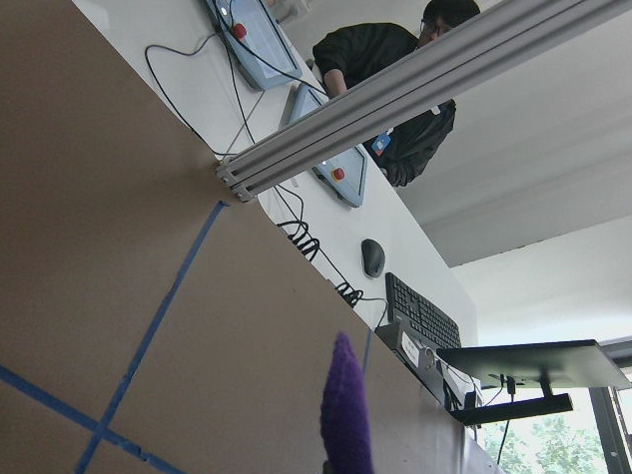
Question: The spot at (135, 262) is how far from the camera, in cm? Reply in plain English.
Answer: Its depth is about 53.2 cm.

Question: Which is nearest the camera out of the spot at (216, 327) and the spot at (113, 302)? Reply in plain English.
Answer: The nearer one is the spot at (113, 302).

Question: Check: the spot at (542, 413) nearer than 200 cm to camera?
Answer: yes

